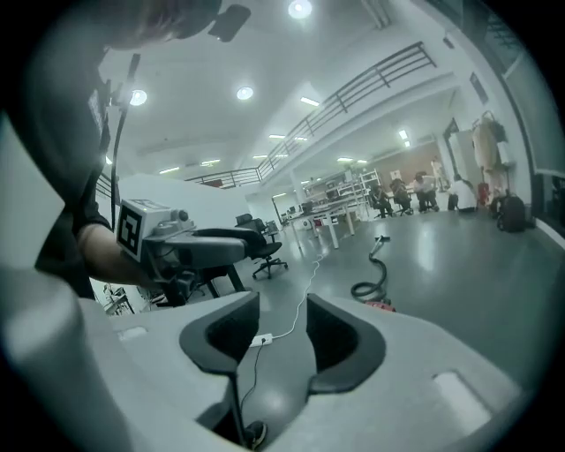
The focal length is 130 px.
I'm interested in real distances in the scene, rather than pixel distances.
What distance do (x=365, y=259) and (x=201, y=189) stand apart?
4281 mm

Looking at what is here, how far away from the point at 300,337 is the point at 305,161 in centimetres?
430.5

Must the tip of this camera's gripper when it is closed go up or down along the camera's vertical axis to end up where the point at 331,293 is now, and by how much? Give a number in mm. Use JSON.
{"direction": "down", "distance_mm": 586}

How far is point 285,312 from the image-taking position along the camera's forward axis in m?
1.10

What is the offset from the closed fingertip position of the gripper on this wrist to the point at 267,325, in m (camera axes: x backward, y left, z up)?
(-0.889, 0.136, -0.809)

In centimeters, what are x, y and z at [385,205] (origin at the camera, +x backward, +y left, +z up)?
(-323.0, -287.9, 60.4)

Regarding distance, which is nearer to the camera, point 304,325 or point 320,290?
point 304,325

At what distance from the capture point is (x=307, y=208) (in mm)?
2608

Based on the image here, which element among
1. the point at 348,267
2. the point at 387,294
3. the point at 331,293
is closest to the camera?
the point at 387,294

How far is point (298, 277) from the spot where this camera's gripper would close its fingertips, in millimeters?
1694

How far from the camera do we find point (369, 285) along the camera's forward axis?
1.01 metres

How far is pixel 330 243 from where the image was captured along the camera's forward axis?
2.53 m

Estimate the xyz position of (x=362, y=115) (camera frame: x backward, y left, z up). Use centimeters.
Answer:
(-204.5, -163.0, 232.5)

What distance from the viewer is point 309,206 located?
265.5 cm

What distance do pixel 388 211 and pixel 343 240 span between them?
207.8cm

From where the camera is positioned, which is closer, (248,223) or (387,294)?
(387,294)

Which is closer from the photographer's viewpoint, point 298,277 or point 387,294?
point 387,294

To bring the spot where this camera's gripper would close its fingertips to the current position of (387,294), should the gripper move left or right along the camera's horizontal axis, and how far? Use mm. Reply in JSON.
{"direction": "right", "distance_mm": 833}

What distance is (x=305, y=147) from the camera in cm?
355.1

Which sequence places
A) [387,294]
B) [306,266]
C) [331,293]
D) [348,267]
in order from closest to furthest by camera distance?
1. [387,294]
2. [331,293]
3. [348,267]
4. [306,266]

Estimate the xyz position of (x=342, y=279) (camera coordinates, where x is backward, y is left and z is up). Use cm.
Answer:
(-129.3, -62.5, -56.6)

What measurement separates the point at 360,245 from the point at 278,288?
138.8 centimetres

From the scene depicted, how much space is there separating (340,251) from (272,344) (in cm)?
163.4

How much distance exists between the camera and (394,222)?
2.20m

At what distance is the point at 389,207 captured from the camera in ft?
10.30

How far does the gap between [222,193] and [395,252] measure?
4449 mm

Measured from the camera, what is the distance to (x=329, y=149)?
3.34 m
